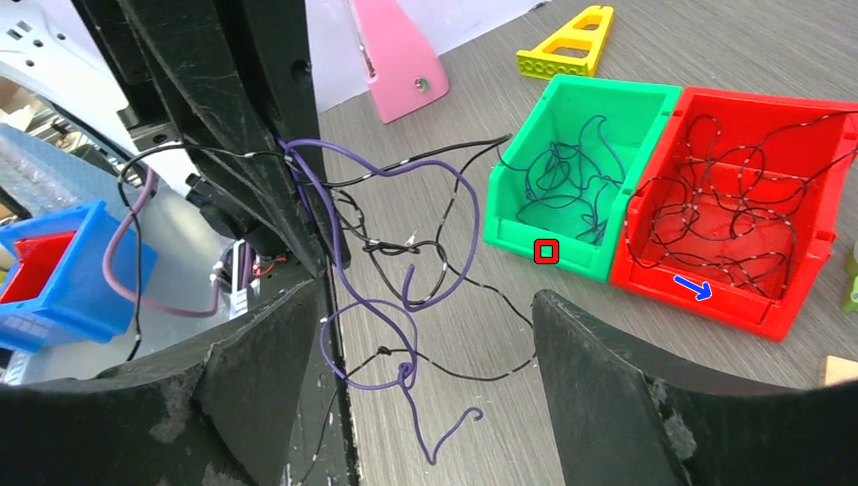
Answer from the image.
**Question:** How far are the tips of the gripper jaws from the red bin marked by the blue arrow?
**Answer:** About 265 mm.

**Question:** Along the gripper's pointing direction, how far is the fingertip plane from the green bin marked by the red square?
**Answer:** About 159 mm.

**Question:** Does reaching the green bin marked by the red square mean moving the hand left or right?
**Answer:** Right.

